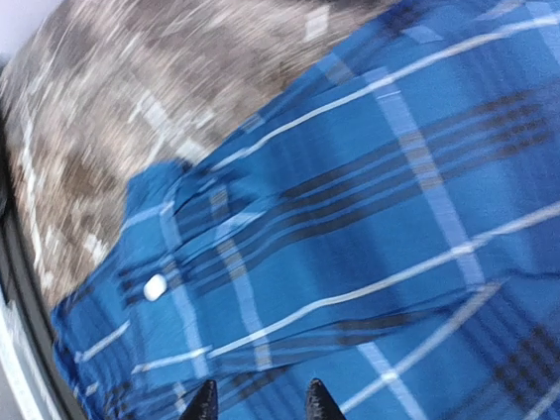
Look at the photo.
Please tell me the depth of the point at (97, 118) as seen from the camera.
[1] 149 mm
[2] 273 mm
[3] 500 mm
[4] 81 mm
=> 2
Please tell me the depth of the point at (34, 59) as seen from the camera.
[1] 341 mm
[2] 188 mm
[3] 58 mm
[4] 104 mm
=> 1
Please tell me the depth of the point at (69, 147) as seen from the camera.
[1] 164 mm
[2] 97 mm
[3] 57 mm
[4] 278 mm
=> 4
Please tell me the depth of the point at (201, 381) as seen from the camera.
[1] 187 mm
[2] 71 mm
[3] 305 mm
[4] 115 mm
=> 1
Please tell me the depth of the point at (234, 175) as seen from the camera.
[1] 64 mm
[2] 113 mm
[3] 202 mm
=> 3
